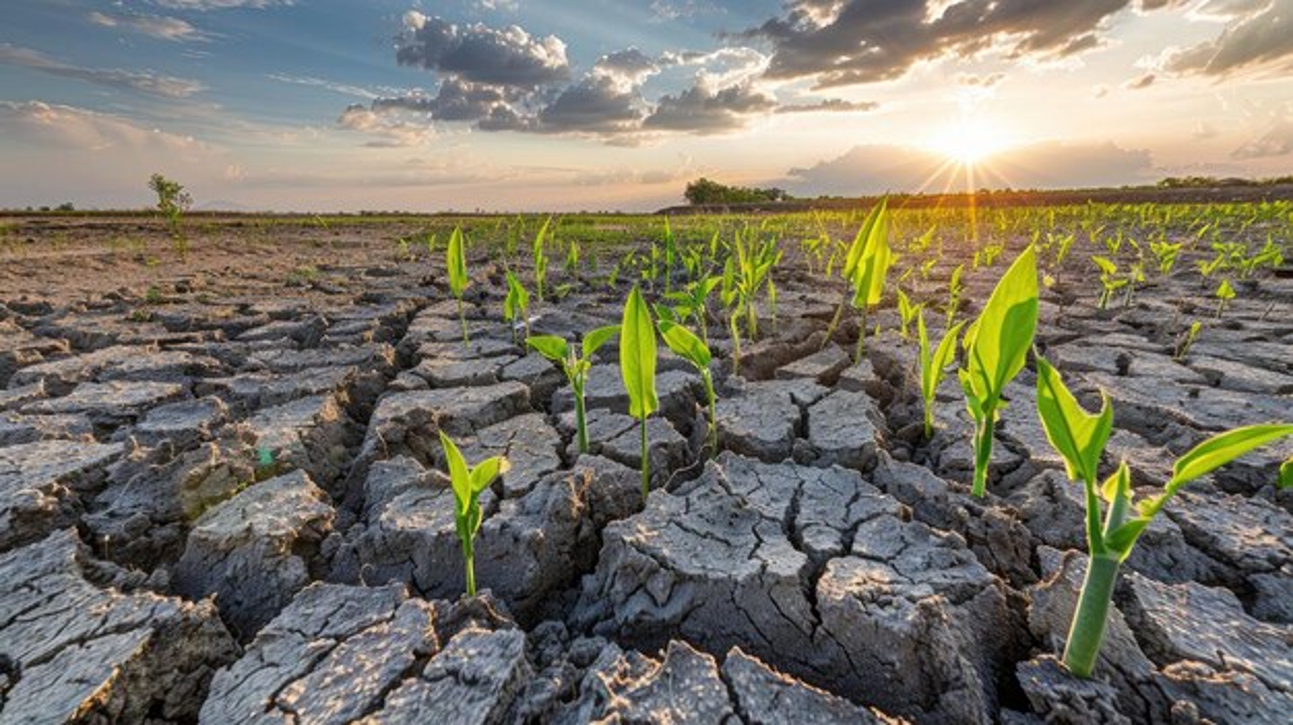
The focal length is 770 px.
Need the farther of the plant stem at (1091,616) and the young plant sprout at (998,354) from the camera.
young plant sprout
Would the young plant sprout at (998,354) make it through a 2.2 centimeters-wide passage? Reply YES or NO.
NO
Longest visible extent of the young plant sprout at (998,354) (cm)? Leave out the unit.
17.4
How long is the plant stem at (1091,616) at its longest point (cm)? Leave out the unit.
7.1
